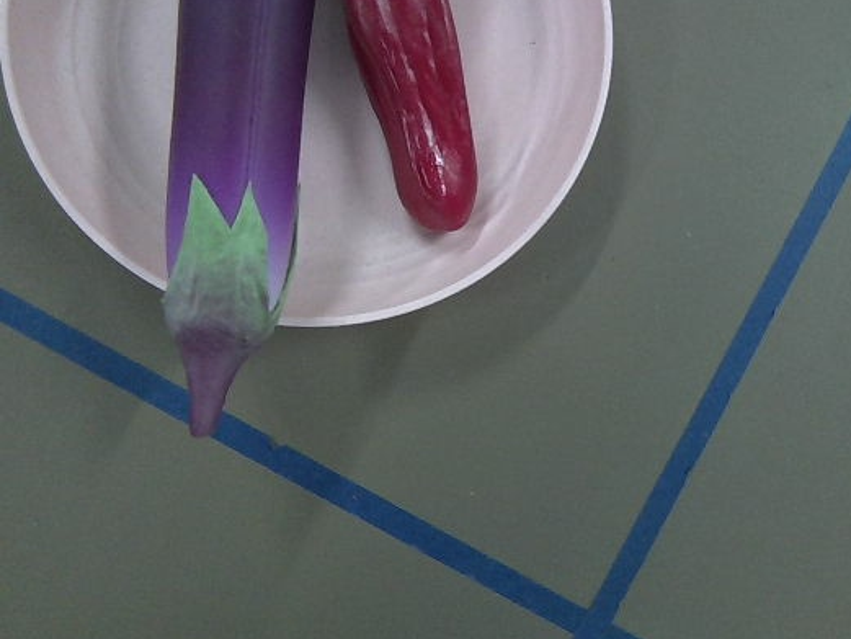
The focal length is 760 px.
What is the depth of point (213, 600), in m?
0.265
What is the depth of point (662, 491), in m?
0.285
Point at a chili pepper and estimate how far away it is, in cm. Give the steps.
Position in the image: (397, 2)
Edges: (353, 48), (457, 41)
Span in the image = √((457 - 353)² + (48 - 41)²) = 104 px
Physical span ≈ 3.4 cm
Distance from the camera = focal length × physical span / span in the image = 760 × 3.4 / 104 = 24.8 cm
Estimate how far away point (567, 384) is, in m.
0.284
